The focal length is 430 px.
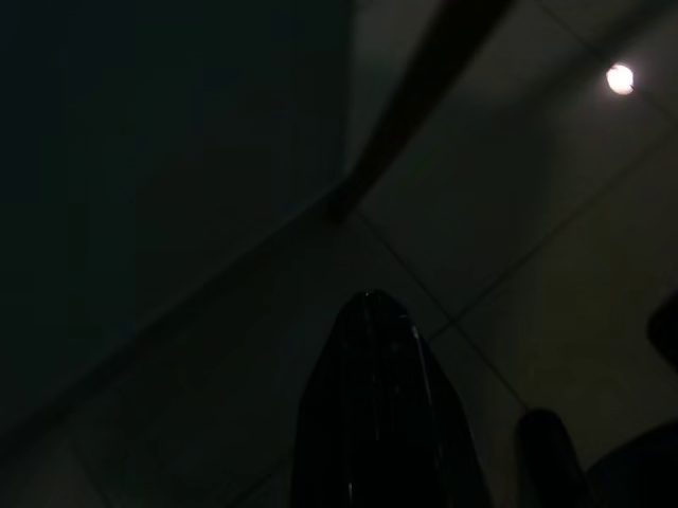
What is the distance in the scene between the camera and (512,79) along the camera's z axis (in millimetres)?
879

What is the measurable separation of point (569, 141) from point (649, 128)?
173 mm

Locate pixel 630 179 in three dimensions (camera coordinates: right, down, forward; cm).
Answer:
(59.3, -15.6, 85.7)

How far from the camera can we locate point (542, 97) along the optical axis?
0.87 metres

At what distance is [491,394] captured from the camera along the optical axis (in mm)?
677

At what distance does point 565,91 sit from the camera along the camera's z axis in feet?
2.88

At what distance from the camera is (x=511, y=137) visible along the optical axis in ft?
2.81

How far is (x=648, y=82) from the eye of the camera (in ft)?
2.89

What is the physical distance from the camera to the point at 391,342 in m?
0.08

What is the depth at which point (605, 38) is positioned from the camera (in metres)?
0.90

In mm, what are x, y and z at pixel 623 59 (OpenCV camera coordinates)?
(601, -416, 890)

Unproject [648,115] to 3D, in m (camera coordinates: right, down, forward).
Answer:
(0.640, -0.290, 0.870)

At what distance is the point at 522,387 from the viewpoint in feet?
2.24

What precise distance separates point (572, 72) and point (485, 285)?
1.699ft
